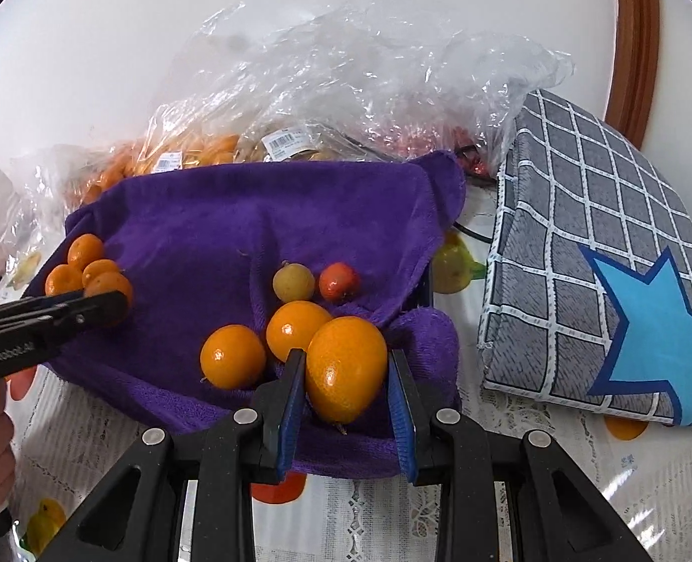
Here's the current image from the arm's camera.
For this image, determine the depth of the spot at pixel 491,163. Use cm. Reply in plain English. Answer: In this image, the depth of the spot at pixel 491,163 is roughly 22.2 centimeters.
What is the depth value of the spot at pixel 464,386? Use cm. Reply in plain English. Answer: From where the picture was taken, the spot at pixel 464,386 is about 14.3 centimeters away.
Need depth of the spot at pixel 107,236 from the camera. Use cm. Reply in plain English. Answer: From where the picture was taken, the spot at pixel 107,236 is about 25.0 centimeters away.
